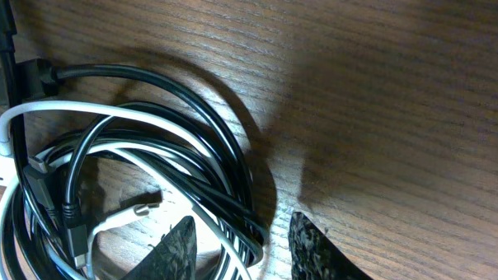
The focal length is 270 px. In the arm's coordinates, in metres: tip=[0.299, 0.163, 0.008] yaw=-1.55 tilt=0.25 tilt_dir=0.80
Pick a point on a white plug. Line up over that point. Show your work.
White plug: pixel (1, 163)
Going straight down, the gripper lands at: (239, 235)
Gap right in the image ≈ -0.100 m
Gap up in the image ≈ 0.023 m
Image right, in the arm's axes = (cos(yaw), sin(yaw)) = (cos(-1.55), sin(-1.55)) = (0.021, -1.000)
Image up, in the arm's axes = (-sin(yaw), cos(yaw)) = (1.000, 0.021)
Move = gap right × image right + gap up × image up = -0.100 × (0.021, -1.000) + 0.023 × (1.000, 0.021) = (0.021, 0.100) m
New position = tip + move = (0.299, 0.163) + (0.021, 0.100) = (0.320, 0.263) m
Distance to move = √(0.021² + 0.100²) = 0.102 m
Lined up already (within 0.02 m)? 0.102 ≥ 0.02, so no
